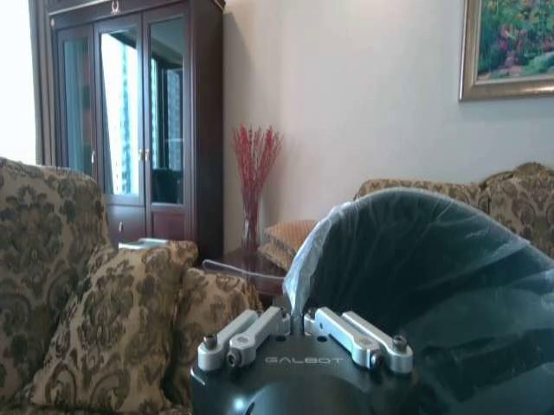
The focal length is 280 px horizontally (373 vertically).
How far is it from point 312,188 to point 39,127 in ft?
8.221

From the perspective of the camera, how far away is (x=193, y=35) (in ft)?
6.818

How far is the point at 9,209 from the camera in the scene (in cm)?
86.8

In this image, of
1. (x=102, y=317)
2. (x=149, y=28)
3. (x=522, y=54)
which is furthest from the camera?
(x=149, y=28)

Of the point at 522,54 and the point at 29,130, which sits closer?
the point at 522,54

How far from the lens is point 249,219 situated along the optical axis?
86.26 inches

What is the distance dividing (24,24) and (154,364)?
2971 millimetres

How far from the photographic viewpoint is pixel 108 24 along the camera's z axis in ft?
7.728

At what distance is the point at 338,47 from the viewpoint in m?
2.152

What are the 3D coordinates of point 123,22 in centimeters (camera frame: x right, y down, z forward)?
(-129.3, -115.0, 230.1)

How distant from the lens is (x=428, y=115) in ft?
6.483

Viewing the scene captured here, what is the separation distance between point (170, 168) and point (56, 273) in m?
1.356

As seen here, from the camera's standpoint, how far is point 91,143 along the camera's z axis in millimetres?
2484

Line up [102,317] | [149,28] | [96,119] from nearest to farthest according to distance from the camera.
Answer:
[102,317] < [149,28] < [96,119]

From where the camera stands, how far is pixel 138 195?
7.547ft

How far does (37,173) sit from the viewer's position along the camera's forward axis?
0.959m

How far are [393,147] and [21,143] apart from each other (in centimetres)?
313.9

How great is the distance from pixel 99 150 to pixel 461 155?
9.421 feet

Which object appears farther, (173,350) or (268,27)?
(268,27)

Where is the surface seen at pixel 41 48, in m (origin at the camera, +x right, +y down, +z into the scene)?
(-2.167, -1.083, 2.538)

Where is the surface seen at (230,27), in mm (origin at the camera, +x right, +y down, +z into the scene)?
(-435, -1186, 2446)

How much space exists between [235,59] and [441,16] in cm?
158.5

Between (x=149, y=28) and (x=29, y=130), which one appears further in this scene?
(x=29, y=130)
